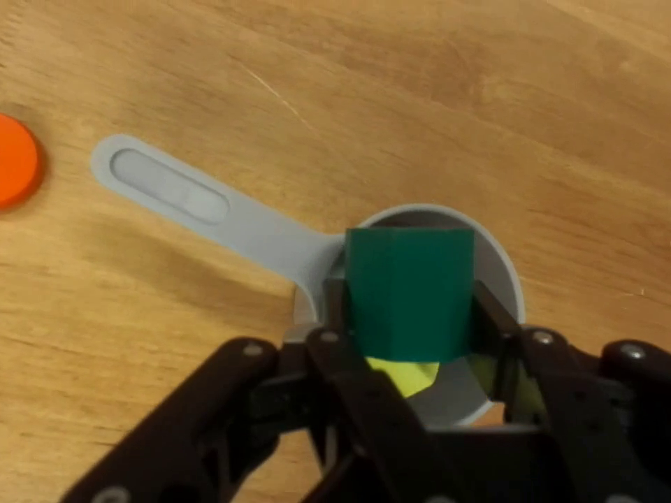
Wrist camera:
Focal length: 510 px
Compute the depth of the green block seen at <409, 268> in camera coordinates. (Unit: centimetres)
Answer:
14.7 centimetres from the camera.
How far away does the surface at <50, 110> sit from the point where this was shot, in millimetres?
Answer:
Around 205 millimetres.
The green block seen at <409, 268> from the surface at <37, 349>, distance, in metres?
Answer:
Just about 0.154 metres.
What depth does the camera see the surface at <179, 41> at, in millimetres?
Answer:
Looks like 223 millimetres.
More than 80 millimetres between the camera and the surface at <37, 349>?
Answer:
yes
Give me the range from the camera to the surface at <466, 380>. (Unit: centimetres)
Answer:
Around 21.0 centimetres.
